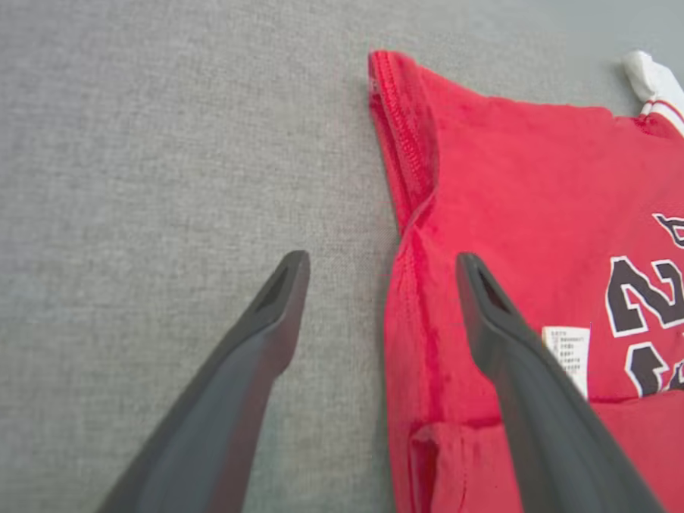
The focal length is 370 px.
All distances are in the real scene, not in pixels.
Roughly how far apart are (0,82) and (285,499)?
17.5 centimetres

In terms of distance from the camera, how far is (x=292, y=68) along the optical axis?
0.568ft

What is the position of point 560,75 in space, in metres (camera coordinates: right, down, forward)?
(0.161, -0.134, 0.254)

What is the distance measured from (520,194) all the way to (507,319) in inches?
5.44

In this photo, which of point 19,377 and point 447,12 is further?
point 447,12

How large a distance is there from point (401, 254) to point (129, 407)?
105mm

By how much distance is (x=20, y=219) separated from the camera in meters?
0.121

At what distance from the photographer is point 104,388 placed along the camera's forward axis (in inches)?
4.56

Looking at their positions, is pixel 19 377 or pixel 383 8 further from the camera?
pixel 383 8

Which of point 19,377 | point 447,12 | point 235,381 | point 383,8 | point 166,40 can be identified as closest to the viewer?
point 235,381

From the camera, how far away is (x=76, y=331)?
0.118 m

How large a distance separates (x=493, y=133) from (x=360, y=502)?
0.621 ft

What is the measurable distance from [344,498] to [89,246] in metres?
0.120

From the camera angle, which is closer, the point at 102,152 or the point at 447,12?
the point at 102,152

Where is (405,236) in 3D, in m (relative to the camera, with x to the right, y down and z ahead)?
(0.027, -0.008, 0.153)

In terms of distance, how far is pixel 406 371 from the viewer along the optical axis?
0.137 metres

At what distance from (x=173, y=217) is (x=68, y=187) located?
0.112 feet

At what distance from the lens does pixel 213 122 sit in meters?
0.152

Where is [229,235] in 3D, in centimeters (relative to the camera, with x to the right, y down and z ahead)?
(-4.1, -0.8, 14.0)

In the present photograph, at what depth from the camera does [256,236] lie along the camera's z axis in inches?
5.62

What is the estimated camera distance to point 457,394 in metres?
0.141

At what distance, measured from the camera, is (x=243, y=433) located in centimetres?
6.8

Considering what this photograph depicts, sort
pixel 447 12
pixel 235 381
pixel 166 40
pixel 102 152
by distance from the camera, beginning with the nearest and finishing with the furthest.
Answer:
pixel 235 381
pixel 102 152
pixel 166 40
pixel 447 12
